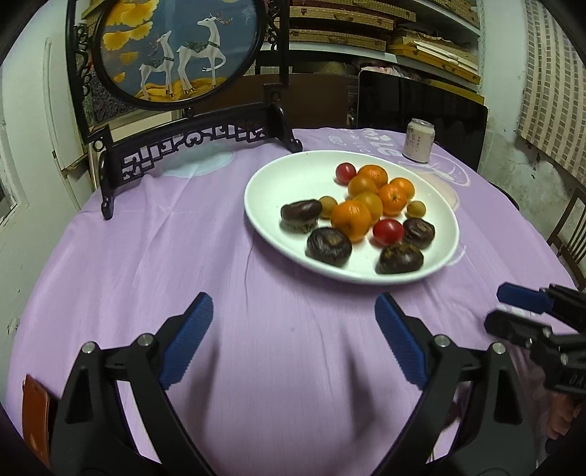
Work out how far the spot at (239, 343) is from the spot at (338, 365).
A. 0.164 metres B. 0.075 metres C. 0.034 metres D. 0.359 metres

B.

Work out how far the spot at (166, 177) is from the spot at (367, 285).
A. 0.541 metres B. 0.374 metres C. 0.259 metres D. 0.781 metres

B.

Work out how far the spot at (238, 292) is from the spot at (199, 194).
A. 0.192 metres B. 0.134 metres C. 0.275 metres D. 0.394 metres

A.

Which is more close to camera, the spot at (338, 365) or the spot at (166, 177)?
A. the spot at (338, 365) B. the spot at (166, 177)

A.

